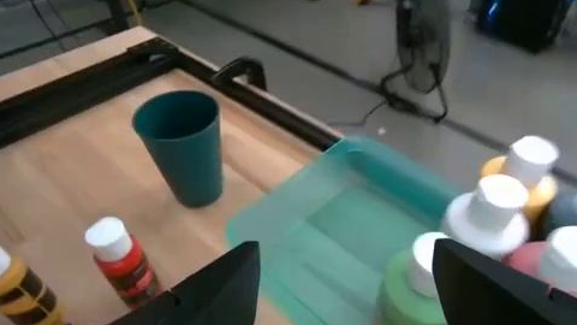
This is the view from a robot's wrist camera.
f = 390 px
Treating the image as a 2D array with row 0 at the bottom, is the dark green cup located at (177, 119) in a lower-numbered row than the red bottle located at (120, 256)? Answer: no
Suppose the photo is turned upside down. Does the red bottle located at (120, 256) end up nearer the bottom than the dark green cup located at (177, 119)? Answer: no
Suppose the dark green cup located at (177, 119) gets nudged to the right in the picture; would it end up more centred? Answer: yes
